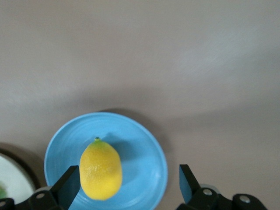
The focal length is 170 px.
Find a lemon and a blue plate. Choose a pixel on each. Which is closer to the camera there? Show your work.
Lemon: at (101, 169), depth ≈ 22.4 cm
Blue plate: at (140, 149), depth ≈ 27.7 cm
Depths: 22.4 < 27.7
Closer: lemon
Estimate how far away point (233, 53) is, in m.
0.254
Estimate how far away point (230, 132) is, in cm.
27.1
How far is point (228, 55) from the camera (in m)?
0.255
